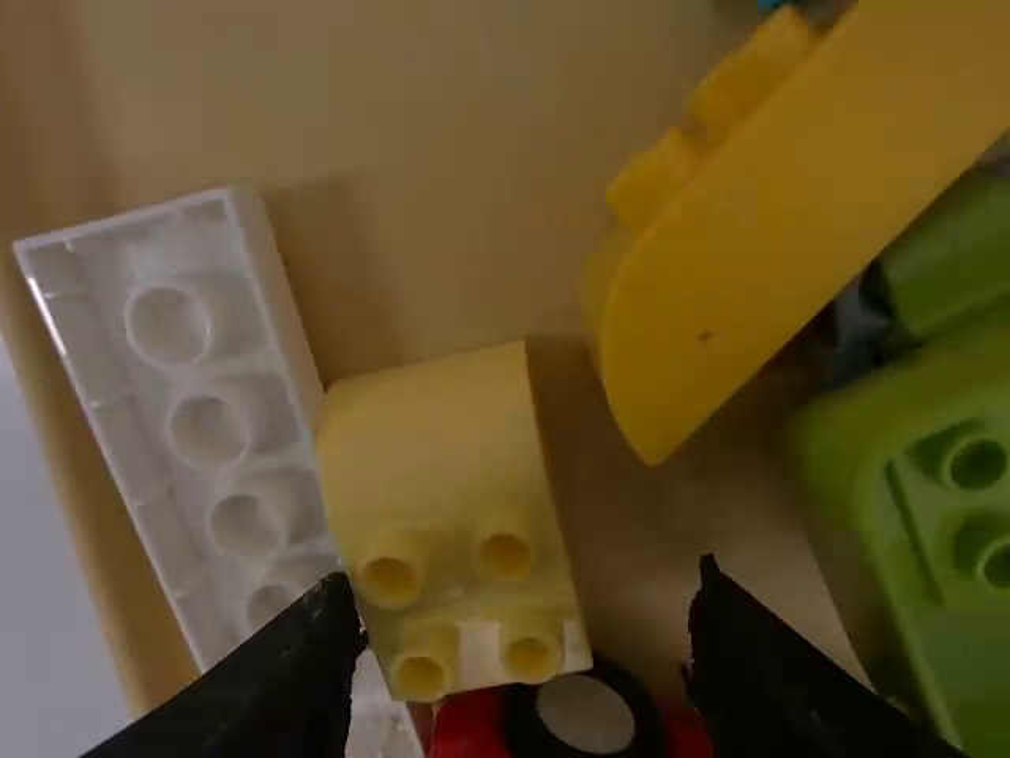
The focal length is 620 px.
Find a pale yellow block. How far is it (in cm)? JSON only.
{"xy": [433, 472], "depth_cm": 8.1}
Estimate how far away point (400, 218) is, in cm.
9.5
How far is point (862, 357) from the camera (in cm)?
8.2
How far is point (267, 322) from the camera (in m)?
0.084
